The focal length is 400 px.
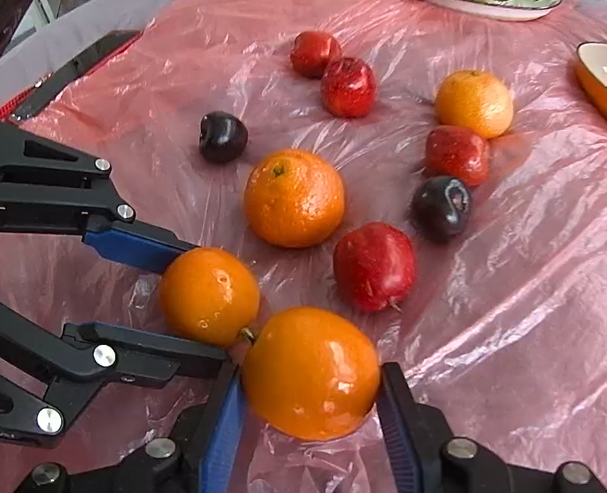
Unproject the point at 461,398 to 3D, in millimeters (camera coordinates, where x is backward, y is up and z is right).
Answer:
(-118, -50, 53)

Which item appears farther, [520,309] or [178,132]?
[178,132]

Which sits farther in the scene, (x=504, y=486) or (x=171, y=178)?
(x=171, y=178)

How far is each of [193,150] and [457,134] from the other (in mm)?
140

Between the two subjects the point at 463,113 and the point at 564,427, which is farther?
the point at 463,113

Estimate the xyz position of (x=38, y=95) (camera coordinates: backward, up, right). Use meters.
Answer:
(-0.320, 0.160, -0.272)

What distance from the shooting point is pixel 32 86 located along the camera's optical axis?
33.9cm

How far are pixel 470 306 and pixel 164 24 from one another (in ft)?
1.142

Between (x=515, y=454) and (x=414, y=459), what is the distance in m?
0.061

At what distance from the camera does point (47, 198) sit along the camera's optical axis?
0.417ft

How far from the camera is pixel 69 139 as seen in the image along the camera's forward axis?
236 millimetres

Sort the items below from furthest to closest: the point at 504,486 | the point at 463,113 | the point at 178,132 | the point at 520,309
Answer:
the point at 178,132
the point at 463,113
the point at 520,309
the point at 504,486

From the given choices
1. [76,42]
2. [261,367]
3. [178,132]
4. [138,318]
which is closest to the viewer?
[261,367]

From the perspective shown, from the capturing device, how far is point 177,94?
0.784 feet

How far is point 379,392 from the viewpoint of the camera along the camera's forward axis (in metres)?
0.106

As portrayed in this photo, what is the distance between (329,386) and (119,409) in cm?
9.4

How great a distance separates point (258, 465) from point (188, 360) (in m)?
0.042

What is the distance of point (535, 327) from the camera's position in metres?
0.128

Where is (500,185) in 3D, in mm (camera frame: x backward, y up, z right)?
(-170, 30, 93)

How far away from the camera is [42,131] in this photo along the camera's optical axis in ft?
0.832

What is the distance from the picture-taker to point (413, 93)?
226mm

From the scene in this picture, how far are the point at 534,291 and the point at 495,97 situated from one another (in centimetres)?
11.0

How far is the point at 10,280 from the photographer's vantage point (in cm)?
17.5
